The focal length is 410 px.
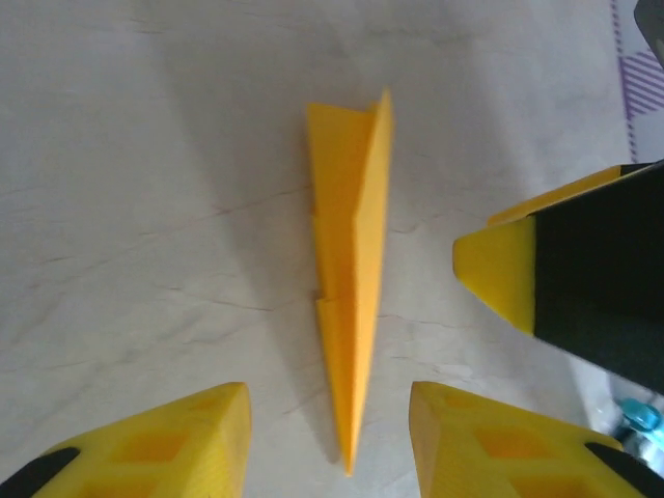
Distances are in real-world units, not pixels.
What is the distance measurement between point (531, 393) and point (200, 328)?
11.24 inches

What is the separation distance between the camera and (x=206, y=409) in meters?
0.08

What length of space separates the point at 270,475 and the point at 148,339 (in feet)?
0.28

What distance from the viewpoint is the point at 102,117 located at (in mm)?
155

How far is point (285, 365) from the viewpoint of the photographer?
0.20 meters

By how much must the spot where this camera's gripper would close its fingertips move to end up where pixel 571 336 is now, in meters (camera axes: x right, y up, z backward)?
(0.066, 0.012, -0.017)

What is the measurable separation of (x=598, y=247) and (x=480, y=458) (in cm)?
6.9

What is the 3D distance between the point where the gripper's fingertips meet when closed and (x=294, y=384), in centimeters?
11.0

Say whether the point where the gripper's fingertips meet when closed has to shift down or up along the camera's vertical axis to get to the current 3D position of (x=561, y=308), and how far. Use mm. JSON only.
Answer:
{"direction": "up", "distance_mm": 19}

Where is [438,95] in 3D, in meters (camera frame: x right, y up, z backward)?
(0.079, 0.109, -0.286)

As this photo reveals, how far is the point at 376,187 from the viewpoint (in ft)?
0.74

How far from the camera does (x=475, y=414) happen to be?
0.242 ft

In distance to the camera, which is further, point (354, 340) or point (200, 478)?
point (354, 340)

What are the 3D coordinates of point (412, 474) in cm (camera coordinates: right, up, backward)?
(5.2, -13.4, -24.1)

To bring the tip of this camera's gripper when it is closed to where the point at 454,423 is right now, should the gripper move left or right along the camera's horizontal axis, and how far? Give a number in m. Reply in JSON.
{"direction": "right", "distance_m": 0.022}

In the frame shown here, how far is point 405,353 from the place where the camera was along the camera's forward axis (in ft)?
0.80

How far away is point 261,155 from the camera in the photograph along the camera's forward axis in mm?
197

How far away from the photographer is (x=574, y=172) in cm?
41.6

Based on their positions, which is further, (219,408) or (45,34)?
(45,34)

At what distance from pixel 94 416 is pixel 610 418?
48.7 cm

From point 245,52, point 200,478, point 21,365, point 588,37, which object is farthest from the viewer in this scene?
point 588,37

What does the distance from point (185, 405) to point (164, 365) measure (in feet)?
0.30

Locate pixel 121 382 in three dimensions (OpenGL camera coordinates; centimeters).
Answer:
(-7.7, -5.0, -15.3)

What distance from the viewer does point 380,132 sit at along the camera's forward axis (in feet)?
0.75

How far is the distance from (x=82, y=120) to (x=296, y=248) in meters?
0.10

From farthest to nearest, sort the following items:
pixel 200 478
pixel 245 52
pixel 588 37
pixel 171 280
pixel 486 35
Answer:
pixel 588 37
pixel 486 35
pixel 245 52
pixel 171 280
pixel 200 478

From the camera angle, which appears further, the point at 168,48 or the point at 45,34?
the point at 168,48
